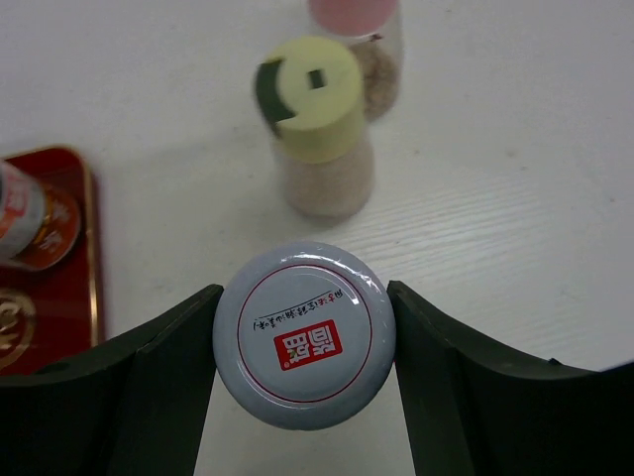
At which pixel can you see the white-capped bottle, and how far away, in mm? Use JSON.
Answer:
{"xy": [305, 341], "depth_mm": 119}

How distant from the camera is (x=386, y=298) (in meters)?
0.13

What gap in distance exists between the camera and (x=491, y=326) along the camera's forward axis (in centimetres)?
23.4

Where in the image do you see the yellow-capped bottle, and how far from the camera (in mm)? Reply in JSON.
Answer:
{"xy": [317, 119], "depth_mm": 161}

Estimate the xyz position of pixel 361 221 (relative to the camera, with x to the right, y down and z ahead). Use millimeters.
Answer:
(28, -13, 259)

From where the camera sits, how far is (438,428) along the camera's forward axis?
0.09m

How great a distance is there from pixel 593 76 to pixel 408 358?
0.26 metres

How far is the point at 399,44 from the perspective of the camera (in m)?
0.23

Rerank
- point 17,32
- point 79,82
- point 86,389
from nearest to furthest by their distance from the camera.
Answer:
point 86,389, point 79,82, point 17,32

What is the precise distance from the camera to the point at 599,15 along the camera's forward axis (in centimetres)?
27.2

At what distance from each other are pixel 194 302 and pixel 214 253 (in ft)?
0.49

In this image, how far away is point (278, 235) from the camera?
26.3 centimetres

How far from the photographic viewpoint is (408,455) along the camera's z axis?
0.730 feet

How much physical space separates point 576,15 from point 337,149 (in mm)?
231

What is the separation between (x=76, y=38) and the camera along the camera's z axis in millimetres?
325

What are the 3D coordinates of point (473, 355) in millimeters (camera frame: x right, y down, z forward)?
(31, 23, 77)

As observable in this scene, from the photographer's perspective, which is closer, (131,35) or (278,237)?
(278,237)

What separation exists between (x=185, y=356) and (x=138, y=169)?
0.23 metres

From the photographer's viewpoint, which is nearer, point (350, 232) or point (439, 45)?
point (350, 232)

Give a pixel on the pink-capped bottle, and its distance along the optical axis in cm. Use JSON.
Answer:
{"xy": [358, 24], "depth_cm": 19.6}
